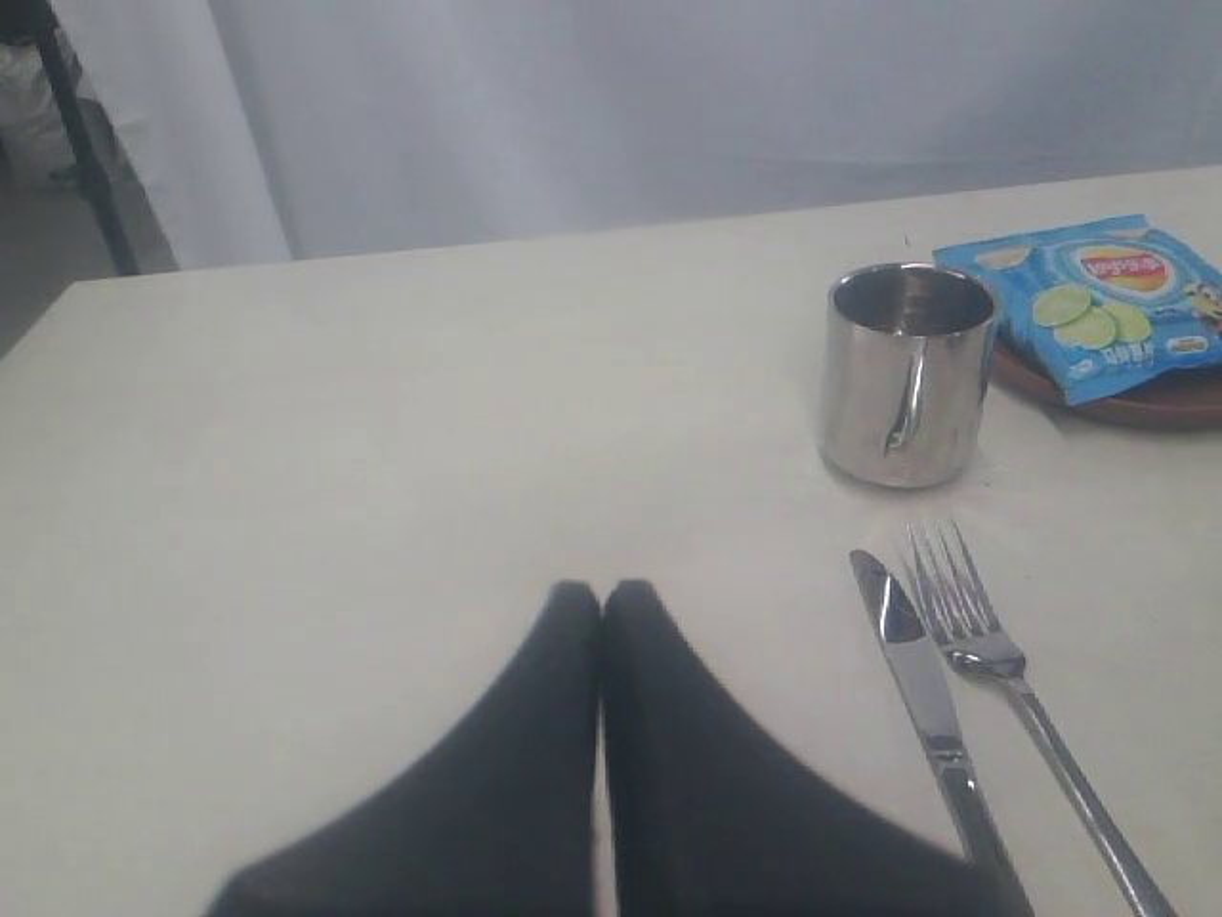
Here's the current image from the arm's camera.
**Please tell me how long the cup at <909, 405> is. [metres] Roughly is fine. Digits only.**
0.10

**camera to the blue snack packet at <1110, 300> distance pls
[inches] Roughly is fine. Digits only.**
18

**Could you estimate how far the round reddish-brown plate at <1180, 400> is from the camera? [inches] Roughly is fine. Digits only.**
17

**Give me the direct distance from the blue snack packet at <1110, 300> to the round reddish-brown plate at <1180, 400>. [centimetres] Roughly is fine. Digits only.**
5

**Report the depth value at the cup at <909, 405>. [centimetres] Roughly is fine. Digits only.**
39

